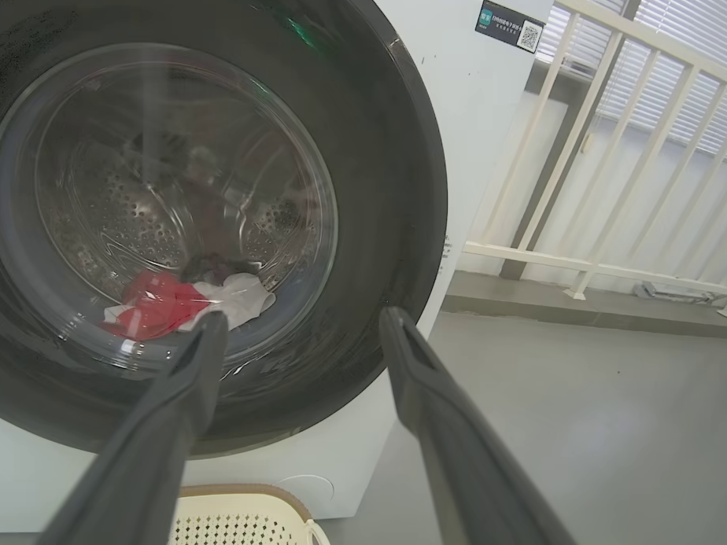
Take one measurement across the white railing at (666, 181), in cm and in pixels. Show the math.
True span ≈ 91.3 cm
Opposite edges: (630, 279), (711, 61)
Span in the image = √((711 − 630)² + (279 − 61)²) = 233 px
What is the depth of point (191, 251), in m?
0.45
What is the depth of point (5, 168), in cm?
31.0
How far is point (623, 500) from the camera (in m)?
0.78
